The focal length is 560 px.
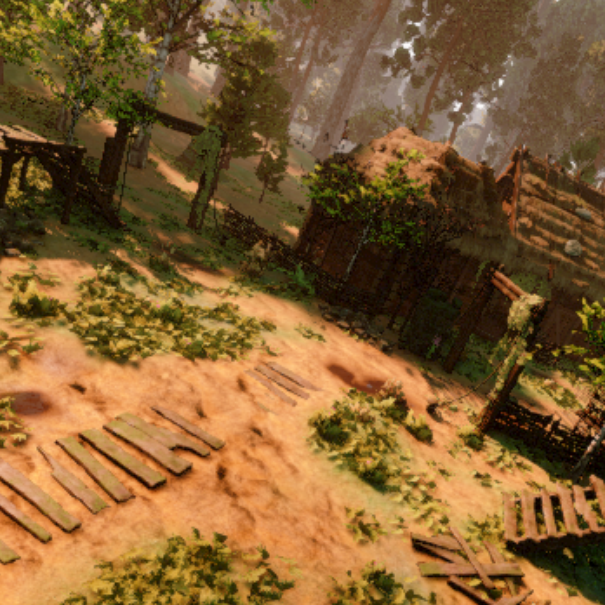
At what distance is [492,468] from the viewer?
1207 centimetres

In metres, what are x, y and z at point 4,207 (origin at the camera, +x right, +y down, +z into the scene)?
(-6.78, -2.07, 14.44)

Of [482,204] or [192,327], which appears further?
[482,204]

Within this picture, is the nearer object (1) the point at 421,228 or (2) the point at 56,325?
(2) the point at 56,325

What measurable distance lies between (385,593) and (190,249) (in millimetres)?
14435

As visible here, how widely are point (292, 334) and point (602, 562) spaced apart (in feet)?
30.5

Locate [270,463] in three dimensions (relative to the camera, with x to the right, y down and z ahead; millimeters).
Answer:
(-522, 2789, 9459)

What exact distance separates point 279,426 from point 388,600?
13.2 ft

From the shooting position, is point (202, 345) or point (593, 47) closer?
point (202, 345)

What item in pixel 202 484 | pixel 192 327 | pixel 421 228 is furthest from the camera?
pixel 421 228

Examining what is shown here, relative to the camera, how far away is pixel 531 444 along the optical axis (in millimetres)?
13935

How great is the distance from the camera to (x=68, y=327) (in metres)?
11.1

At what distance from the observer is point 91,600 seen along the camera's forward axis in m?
6.09

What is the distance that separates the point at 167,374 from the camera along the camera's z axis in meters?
10.6

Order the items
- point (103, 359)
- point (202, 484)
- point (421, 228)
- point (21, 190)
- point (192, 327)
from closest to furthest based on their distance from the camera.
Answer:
point (202, 484), point (103, 359), point (192, 327), point (21, 190), point (421, 228)

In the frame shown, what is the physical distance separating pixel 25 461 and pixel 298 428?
463cm

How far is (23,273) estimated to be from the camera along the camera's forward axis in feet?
40.7

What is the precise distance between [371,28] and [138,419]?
5369cm

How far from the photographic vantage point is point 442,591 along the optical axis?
7.77 meters

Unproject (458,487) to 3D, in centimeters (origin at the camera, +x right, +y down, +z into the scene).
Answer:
(314, 375, 1056)

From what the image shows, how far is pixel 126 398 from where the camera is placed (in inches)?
389

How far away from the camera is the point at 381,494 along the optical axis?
9664 mm

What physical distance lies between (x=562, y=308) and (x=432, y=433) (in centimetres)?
1624
